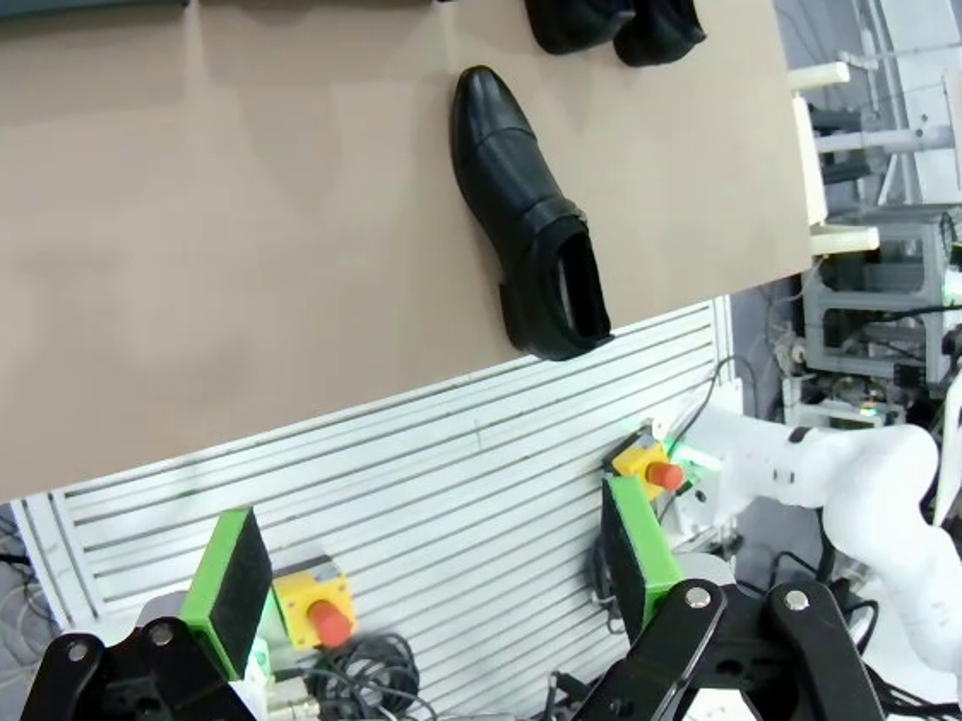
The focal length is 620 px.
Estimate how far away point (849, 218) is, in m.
2.605
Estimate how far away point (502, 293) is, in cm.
57.9
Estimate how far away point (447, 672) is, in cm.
75.4
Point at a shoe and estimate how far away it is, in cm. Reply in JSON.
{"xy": [552, 297], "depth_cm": 51.1}
